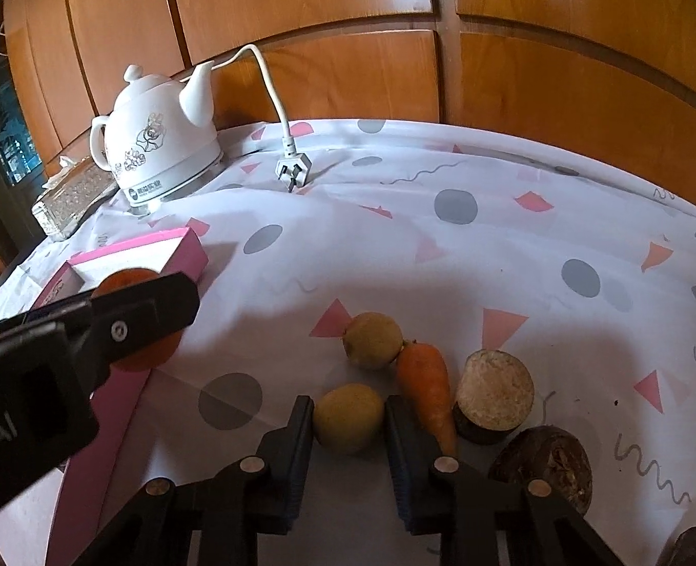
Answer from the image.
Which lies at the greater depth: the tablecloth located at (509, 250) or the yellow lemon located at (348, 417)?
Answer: the tablecloth
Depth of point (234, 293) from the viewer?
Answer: 17.6 cm
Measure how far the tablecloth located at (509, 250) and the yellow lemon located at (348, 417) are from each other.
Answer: 15.0 cm
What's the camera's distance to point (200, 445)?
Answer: 11.2 cm
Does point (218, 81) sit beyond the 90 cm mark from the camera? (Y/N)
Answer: N
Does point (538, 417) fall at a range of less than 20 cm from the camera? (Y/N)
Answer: Y
